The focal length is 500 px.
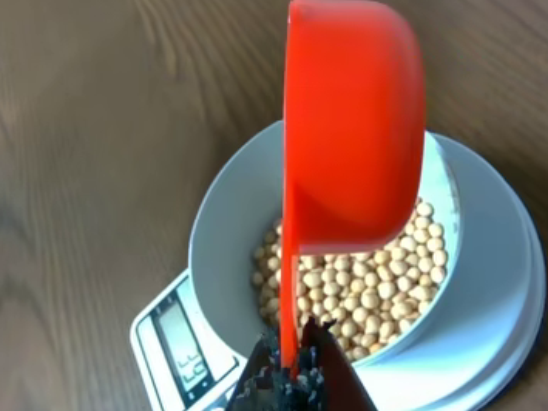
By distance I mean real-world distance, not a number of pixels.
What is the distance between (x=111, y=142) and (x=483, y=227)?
32.8 centimetres

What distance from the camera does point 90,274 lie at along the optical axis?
0.38 metres

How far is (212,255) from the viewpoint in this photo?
233 mm

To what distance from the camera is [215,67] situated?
42.0cm

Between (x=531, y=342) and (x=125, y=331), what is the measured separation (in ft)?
0.80

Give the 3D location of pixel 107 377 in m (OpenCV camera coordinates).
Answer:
(-0.107, 0.111, 0.325)

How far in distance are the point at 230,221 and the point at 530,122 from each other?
0.564ft

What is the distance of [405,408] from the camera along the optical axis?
203 millimetres

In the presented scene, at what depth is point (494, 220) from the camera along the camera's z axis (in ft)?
0.71

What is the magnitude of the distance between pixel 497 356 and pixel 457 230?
2.35 inches

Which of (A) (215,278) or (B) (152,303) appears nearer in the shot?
(A) (215,278)

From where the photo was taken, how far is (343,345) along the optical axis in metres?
0.21

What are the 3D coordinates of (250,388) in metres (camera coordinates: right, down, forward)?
(-0.004, 0.029, 0.079)

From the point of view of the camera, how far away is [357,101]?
91 mm

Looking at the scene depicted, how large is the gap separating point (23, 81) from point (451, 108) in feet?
1.59

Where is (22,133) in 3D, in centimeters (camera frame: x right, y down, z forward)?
(-25.9, -7.4, 51.8)

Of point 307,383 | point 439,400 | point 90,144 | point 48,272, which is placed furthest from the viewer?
point 90,144

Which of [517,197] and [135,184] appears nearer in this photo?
[517,197]

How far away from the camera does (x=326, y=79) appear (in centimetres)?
9.2

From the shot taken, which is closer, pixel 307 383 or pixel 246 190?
pixel 307 383

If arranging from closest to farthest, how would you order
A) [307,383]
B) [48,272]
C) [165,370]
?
[307,383] → [165,370] → [48,272]

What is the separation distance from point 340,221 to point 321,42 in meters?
0.03

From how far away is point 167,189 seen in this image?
1.242 ft
